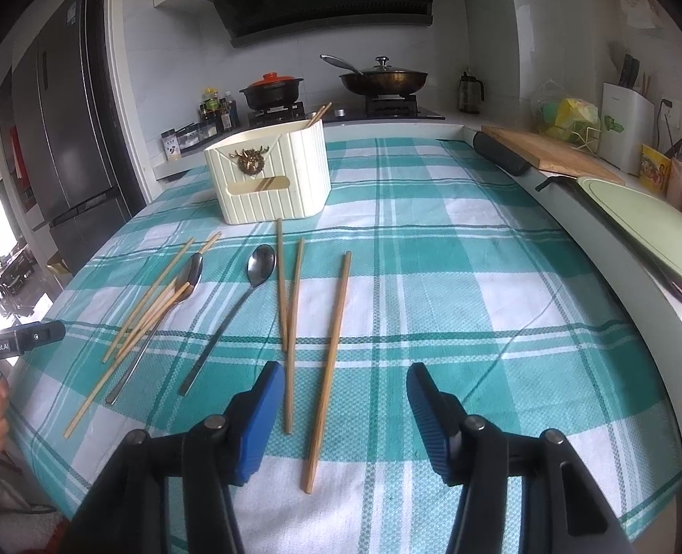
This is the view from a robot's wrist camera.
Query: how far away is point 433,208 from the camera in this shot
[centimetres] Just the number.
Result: 37.9
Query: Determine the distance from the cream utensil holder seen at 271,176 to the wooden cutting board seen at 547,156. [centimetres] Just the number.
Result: 44.3
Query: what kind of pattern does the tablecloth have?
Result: it has a teal and white plaid pattern.
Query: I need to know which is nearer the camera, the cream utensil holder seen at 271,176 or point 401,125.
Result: cream utensil holder seen at 271,176
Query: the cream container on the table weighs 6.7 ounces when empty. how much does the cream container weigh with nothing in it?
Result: 6.7 ounces
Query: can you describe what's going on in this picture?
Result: a gripper is reaching over a cloth-covered kitchen table with loose utensils and a cream container on it, with a stove and cookware behind.
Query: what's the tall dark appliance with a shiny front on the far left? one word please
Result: fridge
